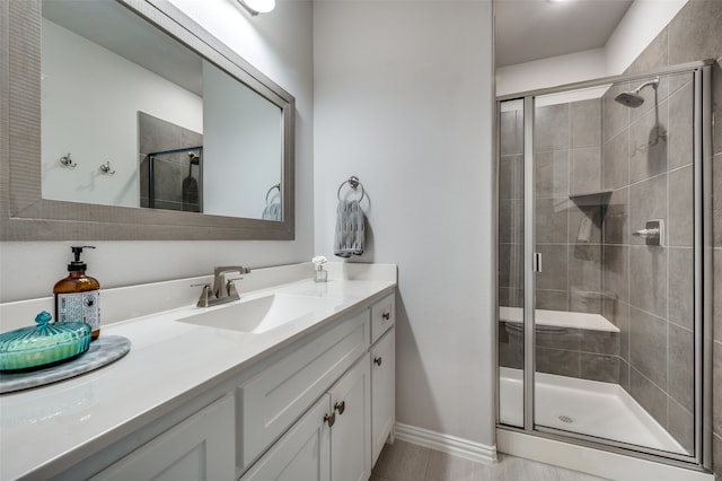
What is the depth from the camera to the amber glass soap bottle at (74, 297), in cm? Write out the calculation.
Edges: (89, 245), (92, 339)
Actual size parallel to the image plane: about 21.6 cm
Size in the image = sqrt((92 - 89)^2 + (339 - 245)^2) = 94 px
Focal length: about 290 px
Depth = focal length * actual size / size in the image = 290 * 21.6 / 94 = 66.6 cm
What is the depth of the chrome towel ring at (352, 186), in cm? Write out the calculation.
Edges: (336, 194), (366, 194)
Actual size parallel to the image plane: about 17.3 cm
Size in the image = 366 - 336 = 30 px
Depth = focal length * actual size / size in the image = 290 * 17.3 / 30 = 167.2 cm
